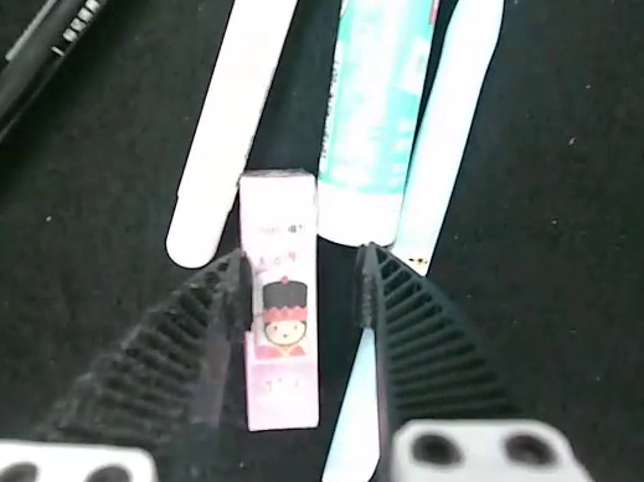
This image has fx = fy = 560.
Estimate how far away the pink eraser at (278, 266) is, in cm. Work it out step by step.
Actual size ≈ 6.1 cm
Edges: (277, 171), (281, 429)
Size in the image = sqrt((281 - 277)^2 + (429 - 171)^2) = 258 px
Distance = focal length * actual size / size in the image = 560 * 6.1 / 258 = 13.2 cm
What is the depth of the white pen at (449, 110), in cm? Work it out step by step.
Actual size ≈ 1.1 cm
Edges: (427, 103), (472, 117)
Size in the image = sqrt((472 - 427)^2 + (117 - 103)^2) = 47 px
Distance = focal length * actual size / size in the image = 560 * 1.1 / 47 = 13.1 cm
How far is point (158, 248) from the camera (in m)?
0.132
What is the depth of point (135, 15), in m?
0.120
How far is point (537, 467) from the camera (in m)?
0.076
